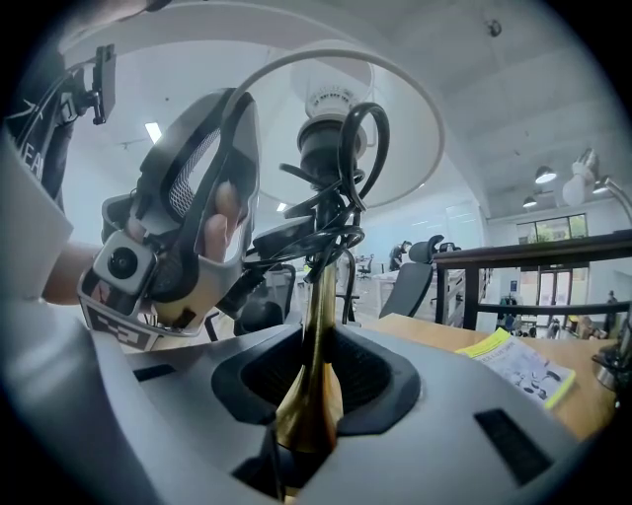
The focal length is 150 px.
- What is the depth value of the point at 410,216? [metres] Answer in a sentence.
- The estimated depth of the point at 410,216 from the camera is 5.08 meters.
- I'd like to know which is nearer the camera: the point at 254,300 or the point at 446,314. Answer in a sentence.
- Measured from the camera, the closer of the point at 254,300 and the point at 446,314 is the point at 446,314.
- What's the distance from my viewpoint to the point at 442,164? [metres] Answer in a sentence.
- Measured from the camera, the point at 442,164 is 3.28 meters away.
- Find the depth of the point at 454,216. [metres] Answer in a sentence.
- The estimated depth of the point at 454,216 from the camera is 3.62 meters.
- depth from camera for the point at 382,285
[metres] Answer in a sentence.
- Looking through the camera, the point at 382,285 is about 1.83 meters away.
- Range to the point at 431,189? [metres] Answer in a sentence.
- The z-distance from the camera to the point at 431,189 is 4.08 meters.
